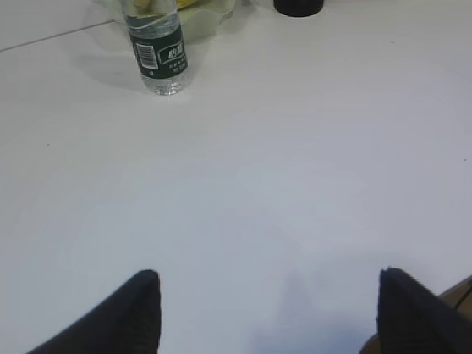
What's the left/right, up/down, in/out move that gets the jaws onto the bottle at (153, 20)? Answer in a sentence.
I can touch the bottle at (153, 20) with my fingertips by moving 12.2 centimetres left, 7.9 centimetres up and 38.6 centimetres forward.

